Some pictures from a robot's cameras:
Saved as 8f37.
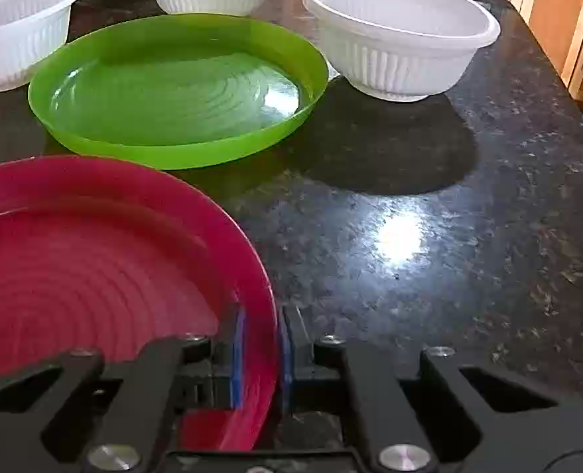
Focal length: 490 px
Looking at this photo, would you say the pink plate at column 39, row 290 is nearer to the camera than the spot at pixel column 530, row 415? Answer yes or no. No.
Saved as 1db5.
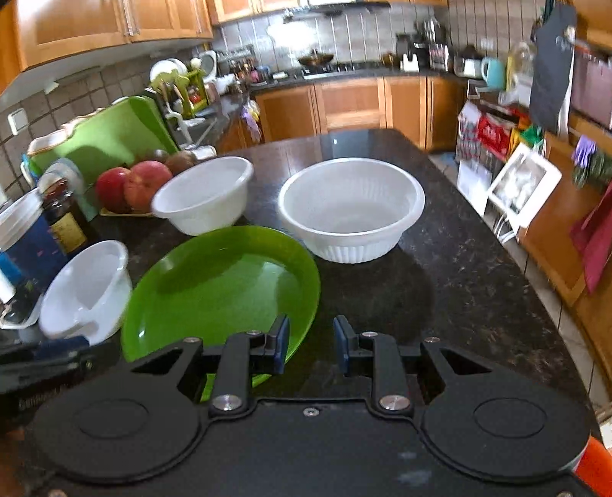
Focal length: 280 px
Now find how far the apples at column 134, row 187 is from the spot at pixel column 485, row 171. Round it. 203 centimeters.
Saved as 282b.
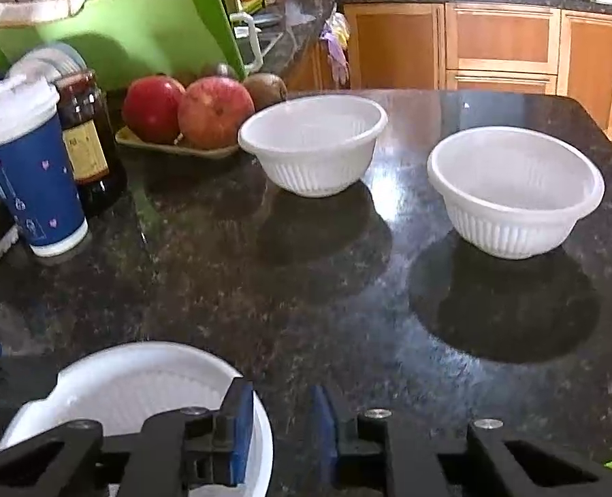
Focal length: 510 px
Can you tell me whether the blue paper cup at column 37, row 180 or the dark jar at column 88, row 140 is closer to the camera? The blue paper cup.
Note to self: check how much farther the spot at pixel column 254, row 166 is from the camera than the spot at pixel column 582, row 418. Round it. 27 centimeters.
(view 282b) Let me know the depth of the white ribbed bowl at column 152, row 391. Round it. 20 centimeters.
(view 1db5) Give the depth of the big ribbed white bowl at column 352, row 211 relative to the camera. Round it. 30 centimeters.
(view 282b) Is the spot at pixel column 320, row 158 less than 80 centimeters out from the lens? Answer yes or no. Yes.
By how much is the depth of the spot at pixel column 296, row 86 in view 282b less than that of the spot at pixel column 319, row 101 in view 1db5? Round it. 72 centimeters.
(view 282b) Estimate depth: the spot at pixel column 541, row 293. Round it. 32 centimeters.
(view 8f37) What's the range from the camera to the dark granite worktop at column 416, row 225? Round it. 23 centimeters.
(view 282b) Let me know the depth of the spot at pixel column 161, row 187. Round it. 50 centimeters.
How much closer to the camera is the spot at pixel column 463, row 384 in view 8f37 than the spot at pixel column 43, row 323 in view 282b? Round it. 27 centimeters.
